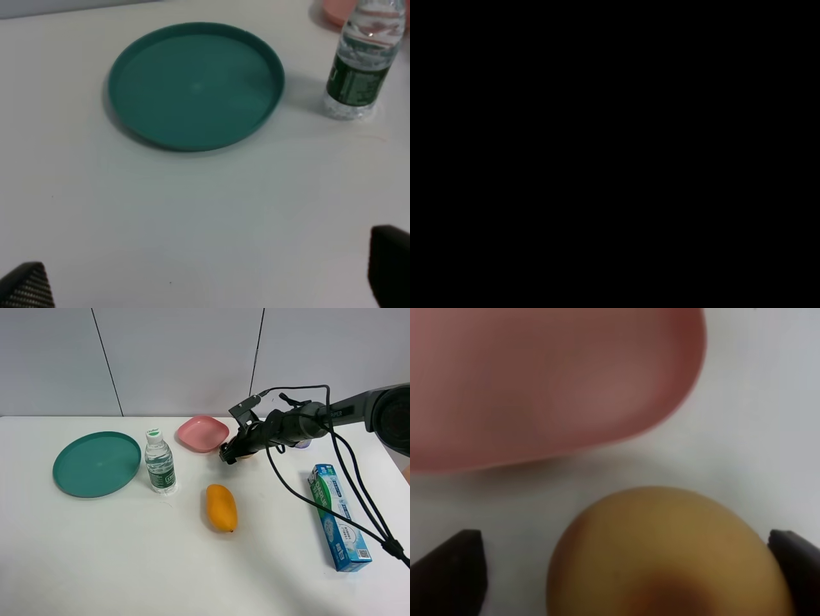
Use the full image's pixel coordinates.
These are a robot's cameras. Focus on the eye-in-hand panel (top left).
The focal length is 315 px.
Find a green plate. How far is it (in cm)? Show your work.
Position in the image: (195, 83)
Edges: (107, 86), (284, 86)
Size in the image = 284 - 107 = 177 px
Actual size ≈ 27.3 cm
Distance from the camera = focal length * actual size / size in the image = 315 * 27.3 / 177 = 48.6 cm
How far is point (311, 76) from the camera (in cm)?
51.8
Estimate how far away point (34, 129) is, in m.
0.471
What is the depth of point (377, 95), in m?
0.450
